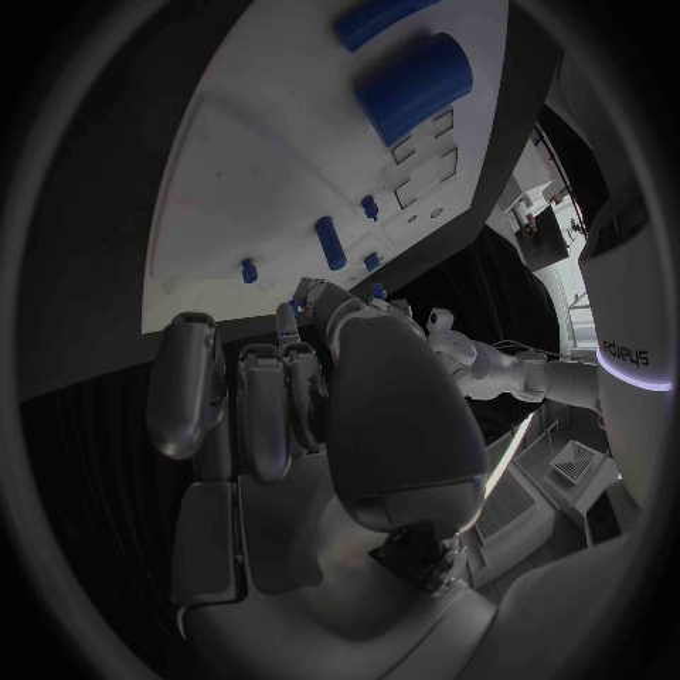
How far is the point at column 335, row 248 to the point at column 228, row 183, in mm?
Roughly 90 millimetres.
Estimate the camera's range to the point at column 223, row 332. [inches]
Roughly 11.7 inches.
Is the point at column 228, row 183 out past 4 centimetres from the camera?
Yes.
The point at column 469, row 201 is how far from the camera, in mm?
Roughly 260 millimetres.
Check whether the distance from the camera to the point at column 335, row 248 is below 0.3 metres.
Yes.
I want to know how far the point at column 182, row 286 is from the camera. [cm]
Roughly 14.4 centimetres.
